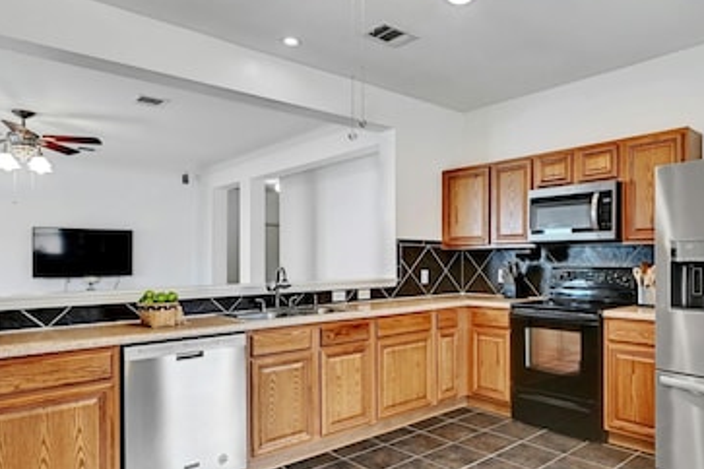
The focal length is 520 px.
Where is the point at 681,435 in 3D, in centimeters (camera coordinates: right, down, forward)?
(174, 106, 244)

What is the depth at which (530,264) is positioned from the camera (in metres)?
4.28

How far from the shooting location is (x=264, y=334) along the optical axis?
121 inches

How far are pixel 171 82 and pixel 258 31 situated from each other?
61 cm

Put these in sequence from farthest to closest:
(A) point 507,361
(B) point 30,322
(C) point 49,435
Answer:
(A) point 507,361 → (B) point 30,322 → (C) point 49,435

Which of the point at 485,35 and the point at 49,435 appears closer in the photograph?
the point at 49,435

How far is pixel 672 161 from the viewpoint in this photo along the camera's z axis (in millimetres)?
3079

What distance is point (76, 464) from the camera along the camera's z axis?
2512 millimetres

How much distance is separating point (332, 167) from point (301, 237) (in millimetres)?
988

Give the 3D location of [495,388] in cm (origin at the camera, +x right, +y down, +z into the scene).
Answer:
(111, 118, 382)

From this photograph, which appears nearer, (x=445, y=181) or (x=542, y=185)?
(x=542, y=185)

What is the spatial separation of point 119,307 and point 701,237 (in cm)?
323

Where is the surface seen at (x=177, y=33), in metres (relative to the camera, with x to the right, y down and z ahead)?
(-0.97, -1.16, 3.38)

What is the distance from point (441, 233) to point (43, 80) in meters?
3.28

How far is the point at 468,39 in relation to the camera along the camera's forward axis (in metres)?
3.32

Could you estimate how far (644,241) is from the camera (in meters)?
3.20

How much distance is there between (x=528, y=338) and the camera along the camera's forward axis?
3566 millimetres

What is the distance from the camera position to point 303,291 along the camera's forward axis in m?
3.94

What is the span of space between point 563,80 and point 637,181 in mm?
1124

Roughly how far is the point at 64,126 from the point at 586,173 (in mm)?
5034

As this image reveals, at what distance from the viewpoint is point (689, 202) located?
248 centimetres

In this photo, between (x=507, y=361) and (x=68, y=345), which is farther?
(x=507, y=361)

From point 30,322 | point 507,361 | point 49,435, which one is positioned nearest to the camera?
point 49,435
